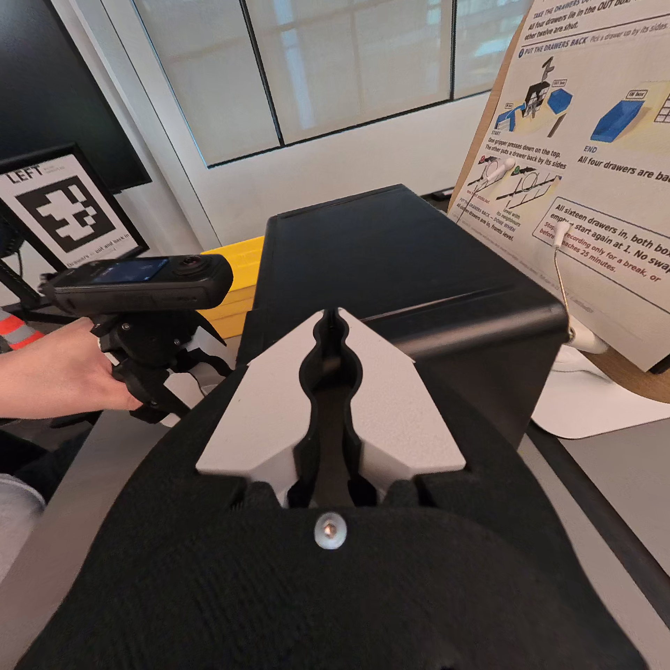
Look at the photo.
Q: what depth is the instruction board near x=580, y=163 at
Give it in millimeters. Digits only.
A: 219
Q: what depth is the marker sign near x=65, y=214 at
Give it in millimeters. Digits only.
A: 753
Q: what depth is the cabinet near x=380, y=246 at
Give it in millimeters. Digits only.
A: 211
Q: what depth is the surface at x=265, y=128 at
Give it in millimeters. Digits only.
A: 2421
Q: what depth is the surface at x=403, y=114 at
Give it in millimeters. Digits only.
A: 2480
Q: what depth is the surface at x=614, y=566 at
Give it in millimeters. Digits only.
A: 212
